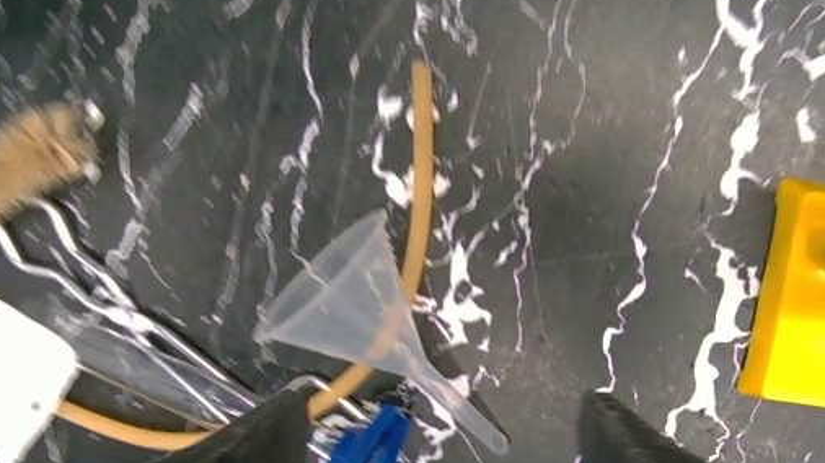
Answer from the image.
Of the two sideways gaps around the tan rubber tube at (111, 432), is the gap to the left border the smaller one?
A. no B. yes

B

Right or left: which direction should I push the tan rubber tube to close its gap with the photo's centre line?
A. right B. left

A

